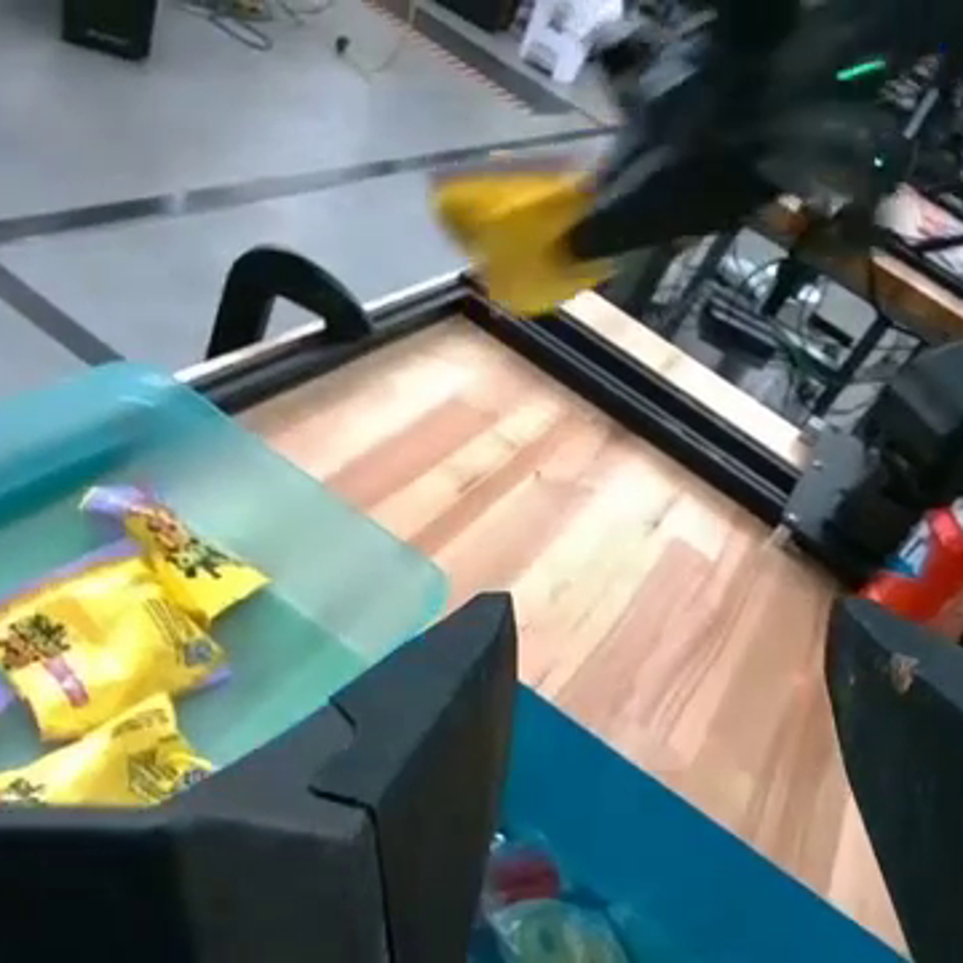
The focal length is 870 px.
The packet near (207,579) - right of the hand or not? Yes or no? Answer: No.
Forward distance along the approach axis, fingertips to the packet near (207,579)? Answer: 0.242 metres.
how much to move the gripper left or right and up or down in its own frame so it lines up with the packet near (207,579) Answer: 0.182 metres left, 0.109 metres down.
